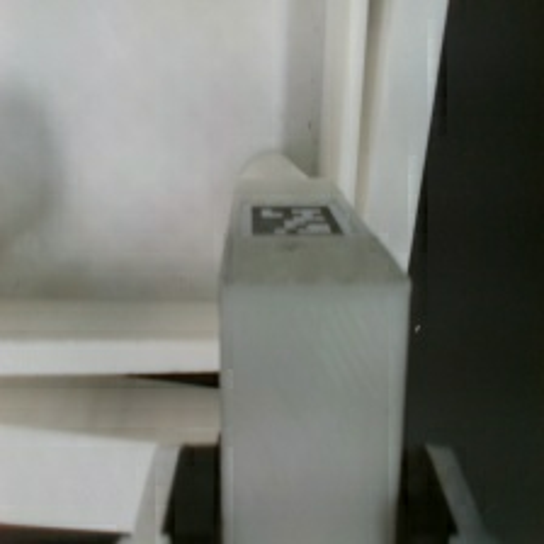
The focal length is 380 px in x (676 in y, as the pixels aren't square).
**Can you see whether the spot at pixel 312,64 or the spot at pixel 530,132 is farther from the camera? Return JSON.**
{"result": "spot at pixel 530,132"}

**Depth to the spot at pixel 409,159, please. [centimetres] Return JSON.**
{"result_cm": 13.7}

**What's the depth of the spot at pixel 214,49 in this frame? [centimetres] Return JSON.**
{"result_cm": 14.3}

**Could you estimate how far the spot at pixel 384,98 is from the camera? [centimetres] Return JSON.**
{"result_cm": 13.2}

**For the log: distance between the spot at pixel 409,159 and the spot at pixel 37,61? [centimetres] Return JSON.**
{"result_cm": 13.0}

